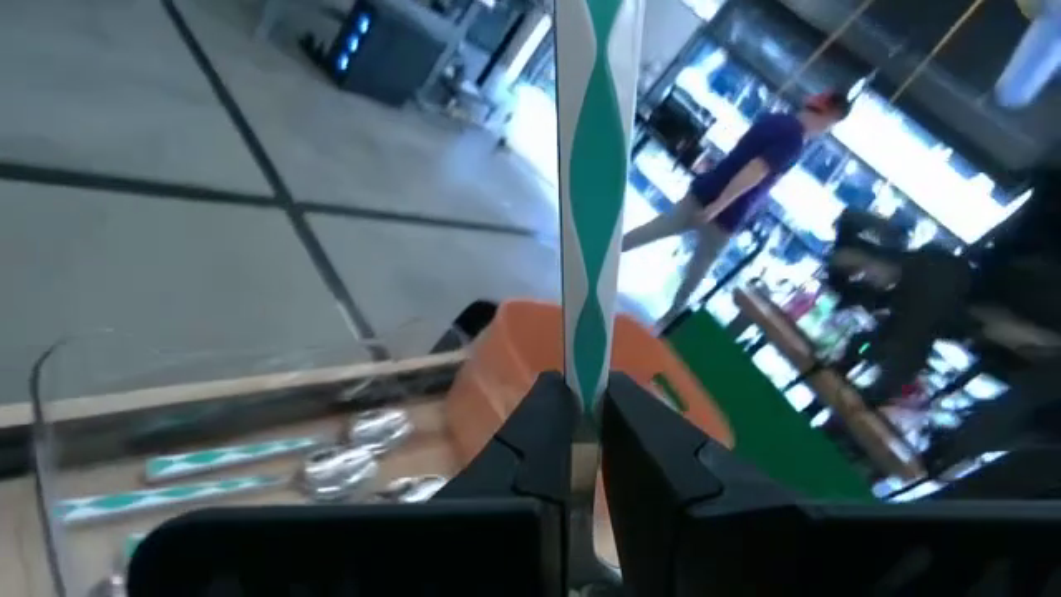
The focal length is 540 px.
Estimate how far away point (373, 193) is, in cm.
245.6
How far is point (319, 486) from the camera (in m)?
0.365
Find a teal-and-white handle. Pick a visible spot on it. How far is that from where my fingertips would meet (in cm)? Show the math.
Where the fingertips would meet: pixel (585, 399), depth ≈ 11.0 cm
Teal-and-white handle: pixel (178, 465), depth ≈ 31.1 cm
Forward = object depth - fingertip depth = 31.1 - 11.0 = 20.1 cm
Right of the fingertips ≈ -22.0 cm
Down from the fingertips ≈ 7.5 cm
Distance = √(forward² + right² + down²) = √(20.1² + (-22.0)² + 7.5²) = 30.7 cm
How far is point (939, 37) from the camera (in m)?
4.028
